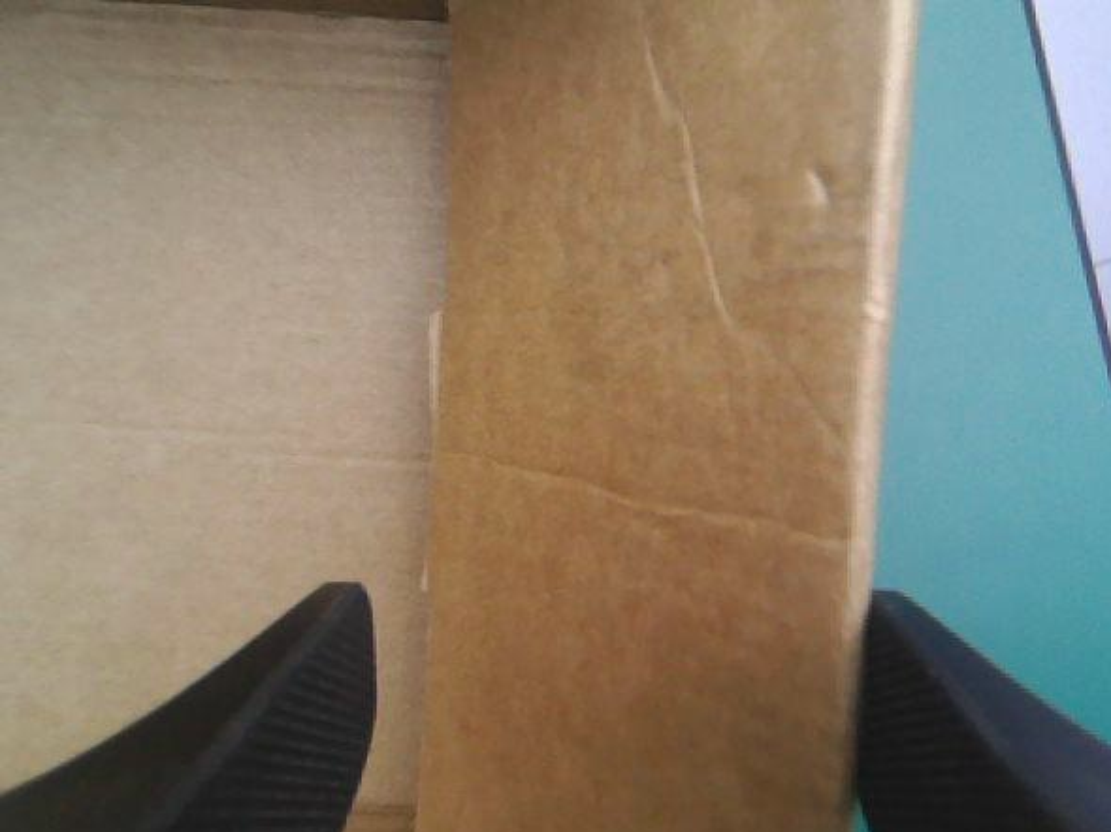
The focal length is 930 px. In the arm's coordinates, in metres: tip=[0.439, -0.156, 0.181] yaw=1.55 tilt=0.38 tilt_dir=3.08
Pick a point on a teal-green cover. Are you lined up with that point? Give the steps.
Teal-green cover: at (1010, 507)
Spot straight below the gripper: (607, 624)
Gap right in the picture ≈ 0.097 m
Gap up in the picture ≈ 0.013 m
Picture right, in the arm's axes = (cos(yaw), sin(yaw)) = (cos(1.55), sin(1.55)) = (0.021, 1.000)
Picture up, in the arm's axes = (-sin(yaw), cos(yaw)) = (-1.000, 0.021)
Move = gap right · picture right + gap up · picture up = 0.097 · (0.021, 1.000) + 0.013 · (-1.000, 0.021) = (-0.011, 0.097) m
Target = tip + move = (0.439, -0.156) + (-0.011, 0.097) = (0.428, -0.059) m
Length of the move = √((-0.011)² + 0.097²) = 0.098 m
Lined up (within 0.02 m)? 0.098 ≥ 0.02, so no
